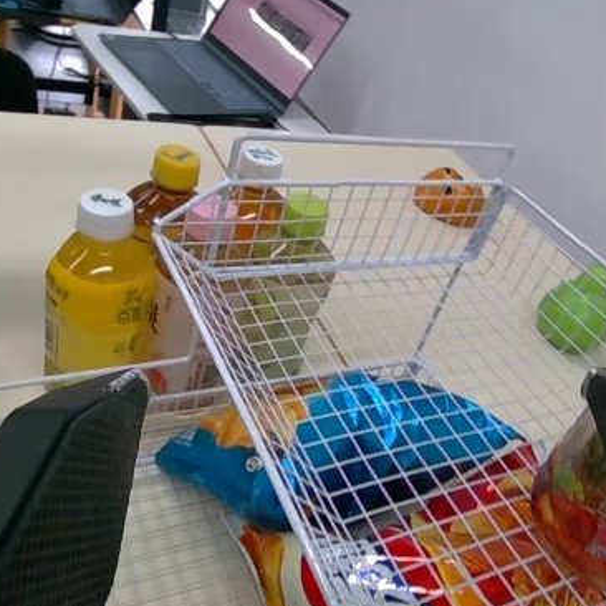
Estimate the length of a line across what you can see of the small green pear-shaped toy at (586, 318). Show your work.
True size ≈ 6.2 cm
Edges: (563, 283), (602, 341)
Size in pixels = √((602 - 563)² + (341 - 283)²) = 70 px
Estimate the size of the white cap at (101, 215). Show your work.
True size ≈ 2.8 cm
Edges: (78, 215), (133, 215)
Size in pixels = 133 - 78 = 55 px
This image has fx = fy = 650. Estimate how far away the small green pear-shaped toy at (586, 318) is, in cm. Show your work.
Depth = focal length · true size / size in pixels = 650 · 6.2 / 70 = 57.6 cm
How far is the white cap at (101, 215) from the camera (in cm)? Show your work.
Depth = focal length · true size / size in pixels = 650 · 2.8 / 55 = 33.1 cm
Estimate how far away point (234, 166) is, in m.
0.29
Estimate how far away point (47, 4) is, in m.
1.23
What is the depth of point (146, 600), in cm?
32.6
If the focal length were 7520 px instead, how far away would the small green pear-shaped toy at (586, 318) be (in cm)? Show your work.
Depth = focal length · true size / size in pixels = 7520 · 6.2 / 70 = 666.1 cm
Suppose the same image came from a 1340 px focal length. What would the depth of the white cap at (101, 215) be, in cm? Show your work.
Depth = focal length · true size / size in pixels = 1340 · 2.8 / 55 = 68.2 cm
